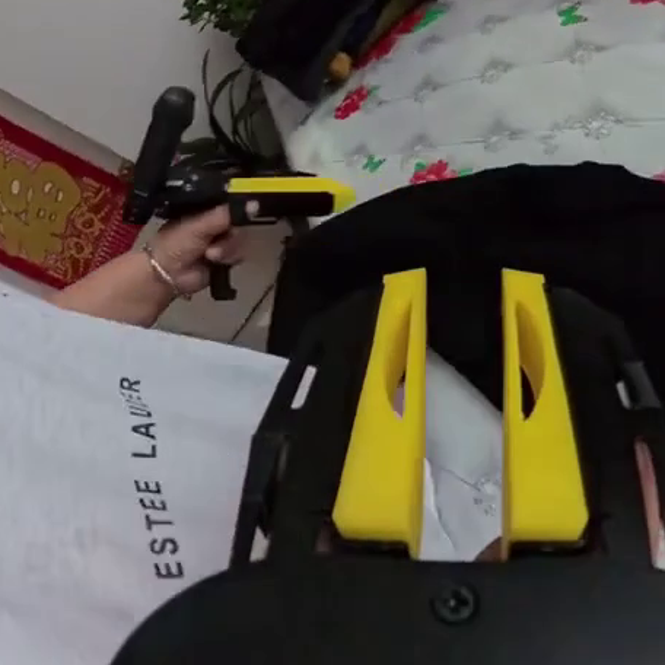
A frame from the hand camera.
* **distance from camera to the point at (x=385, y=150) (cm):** 58.0
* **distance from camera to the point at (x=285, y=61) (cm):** 72.0
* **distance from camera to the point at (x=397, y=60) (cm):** 65.4
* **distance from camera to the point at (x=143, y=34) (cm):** 129.7
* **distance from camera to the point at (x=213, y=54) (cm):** 139.8
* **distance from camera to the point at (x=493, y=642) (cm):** 4.1
